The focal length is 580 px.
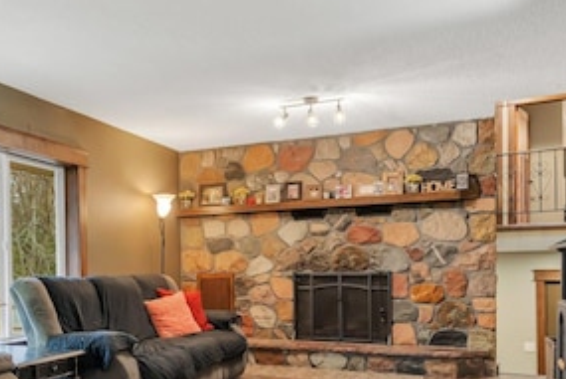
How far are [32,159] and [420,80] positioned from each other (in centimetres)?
308

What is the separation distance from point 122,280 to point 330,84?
7.35 feet

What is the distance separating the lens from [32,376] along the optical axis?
2907 mm

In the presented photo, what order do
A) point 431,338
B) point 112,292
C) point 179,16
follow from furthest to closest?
point 431,338 → point 112,292 → point 179,16

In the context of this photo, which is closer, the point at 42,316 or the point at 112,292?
the point at 42,316

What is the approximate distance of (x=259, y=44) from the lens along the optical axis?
3.82 m

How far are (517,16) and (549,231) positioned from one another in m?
2.94

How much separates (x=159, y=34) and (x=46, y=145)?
62.0 inches

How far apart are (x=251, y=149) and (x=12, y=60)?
135 inches

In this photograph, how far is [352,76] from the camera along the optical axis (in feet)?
15.1

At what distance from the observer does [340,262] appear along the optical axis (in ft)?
20.8

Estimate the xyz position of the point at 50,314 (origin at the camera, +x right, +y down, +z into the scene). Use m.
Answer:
(-1.56, 0.83, 3.63)

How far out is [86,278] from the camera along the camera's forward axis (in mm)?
4226

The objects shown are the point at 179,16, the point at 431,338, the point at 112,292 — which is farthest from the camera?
the point at 431,338

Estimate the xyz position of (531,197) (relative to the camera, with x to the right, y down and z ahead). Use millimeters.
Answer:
(2820, 153, 7625)

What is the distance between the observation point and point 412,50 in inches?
163

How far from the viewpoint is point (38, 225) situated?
4610 millimetres

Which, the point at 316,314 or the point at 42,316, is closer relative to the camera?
the point at 42,316

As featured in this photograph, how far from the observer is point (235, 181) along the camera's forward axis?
6.79 m

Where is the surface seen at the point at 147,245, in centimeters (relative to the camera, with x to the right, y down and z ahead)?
(-146, 59, 606)

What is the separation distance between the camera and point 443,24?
377 cm

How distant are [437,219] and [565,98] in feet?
4.74

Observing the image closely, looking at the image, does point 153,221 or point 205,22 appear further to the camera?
point 153,221
